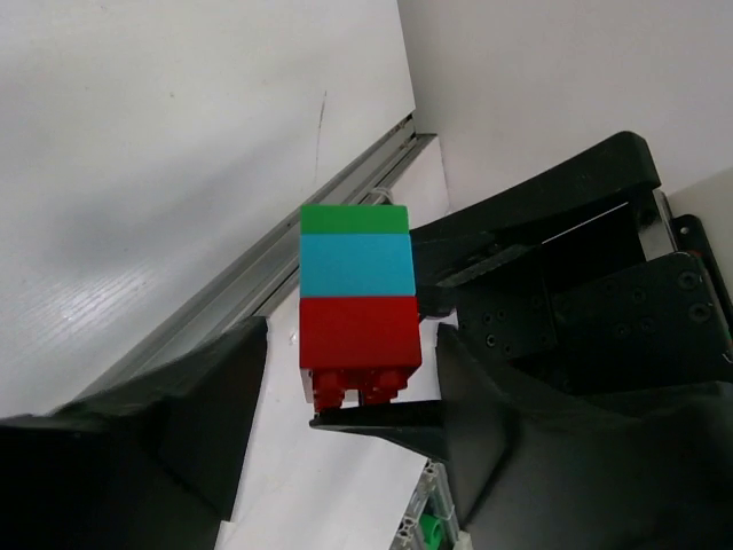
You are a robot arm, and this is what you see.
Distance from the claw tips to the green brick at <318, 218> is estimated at 0.039 meters.
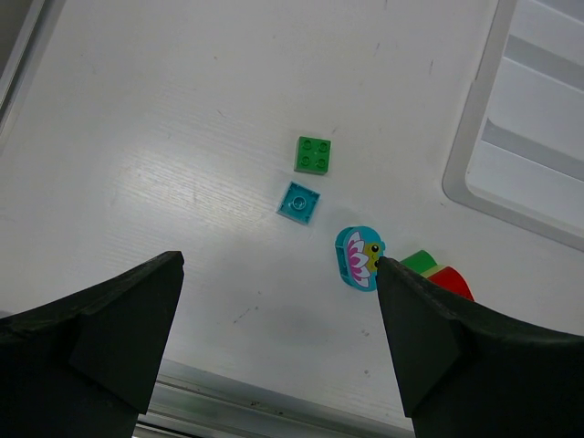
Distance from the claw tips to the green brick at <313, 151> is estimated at 0.220 meters.
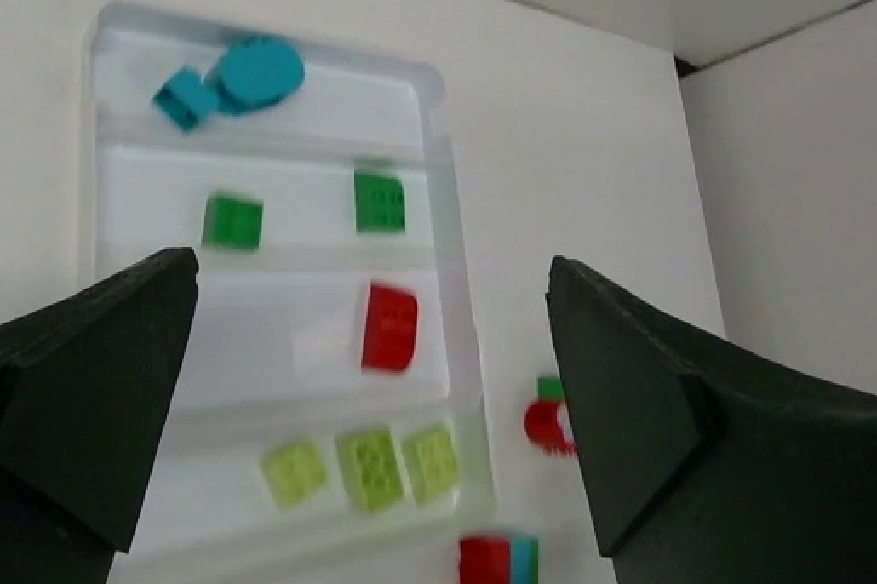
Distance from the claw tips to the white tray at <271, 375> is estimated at 0.307 meters.
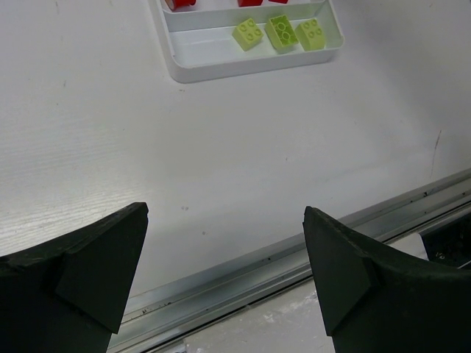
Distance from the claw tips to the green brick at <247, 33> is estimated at 0.344 meters.
